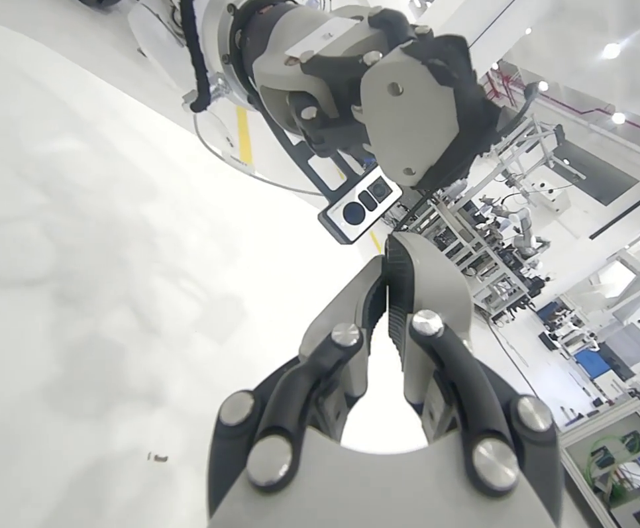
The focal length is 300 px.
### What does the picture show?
A gripper with two grey and black fingers is seen over a white surface, with another robot arm carrying a camera nearby and a cluttered lab in the background.

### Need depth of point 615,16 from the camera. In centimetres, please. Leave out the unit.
360.8

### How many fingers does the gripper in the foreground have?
Two fingers.

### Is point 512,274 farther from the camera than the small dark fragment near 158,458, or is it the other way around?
point 512,274

